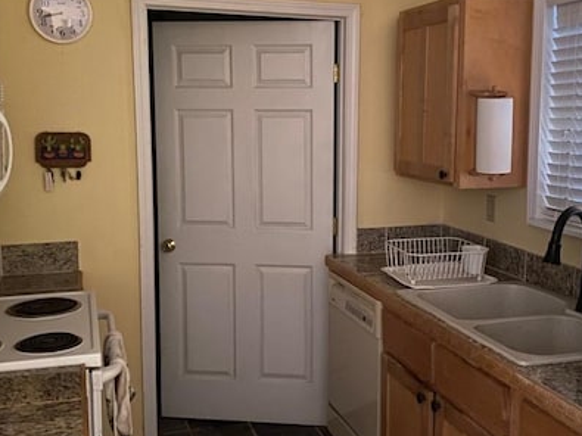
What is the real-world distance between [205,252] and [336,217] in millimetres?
692

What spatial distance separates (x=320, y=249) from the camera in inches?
140

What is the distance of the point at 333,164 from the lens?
350cm

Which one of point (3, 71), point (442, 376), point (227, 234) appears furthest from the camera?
point (227, 234)

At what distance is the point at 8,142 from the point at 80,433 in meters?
1.02

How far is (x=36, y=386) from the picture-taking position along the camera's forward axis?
189 cm

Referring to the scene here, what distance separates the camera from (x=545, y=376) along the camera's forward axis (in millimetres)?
1865

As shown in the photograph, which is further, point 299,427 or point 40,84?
point 299,427

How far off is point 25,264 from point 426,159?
5.89 ft

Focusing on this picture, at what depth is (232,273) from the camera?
11.9 feet

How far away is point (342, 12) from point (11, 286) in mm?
1908

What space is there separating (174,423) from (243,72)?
1.84 m

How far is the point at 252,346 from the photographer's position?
3673 mm

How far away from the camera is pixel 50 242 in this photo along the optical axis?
309cm

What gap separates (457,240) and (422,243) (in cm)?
19

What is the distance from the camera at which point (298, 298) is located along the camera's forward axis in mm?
3611

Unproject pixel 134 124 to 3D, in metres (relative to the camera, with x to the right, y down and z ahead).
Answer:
(-0.69, -0.41, 3.11)

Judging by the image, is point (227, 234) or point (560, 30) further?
point (227, 234)

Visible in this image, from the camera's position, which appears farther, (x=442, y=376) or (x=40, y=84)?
(x=40, y=84)

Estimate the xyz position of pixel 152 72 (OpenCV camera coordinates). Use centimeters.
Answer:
(-68, -72, 346)

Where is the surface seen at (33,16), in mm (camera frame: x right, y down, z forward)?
(-1071, -837, 2930)

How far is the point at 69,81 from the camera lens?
302cm

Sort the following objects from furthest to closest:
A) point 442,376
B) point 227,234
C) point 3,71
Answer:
point 227,234 > point 3,71 > point 442,376
